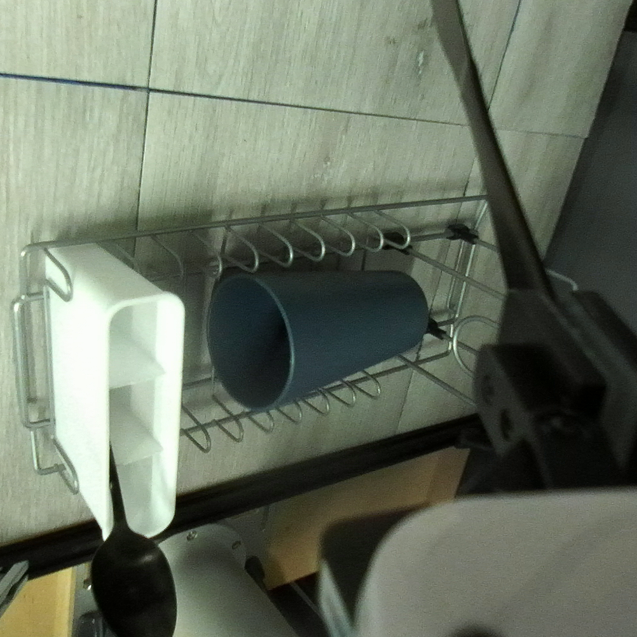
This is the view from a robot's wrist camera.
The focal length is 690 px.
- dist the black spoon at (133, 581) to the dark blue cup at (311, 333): 17 cm
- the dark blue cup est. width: 8 cm
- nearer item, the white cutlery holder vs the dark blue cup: the white cutlery holder
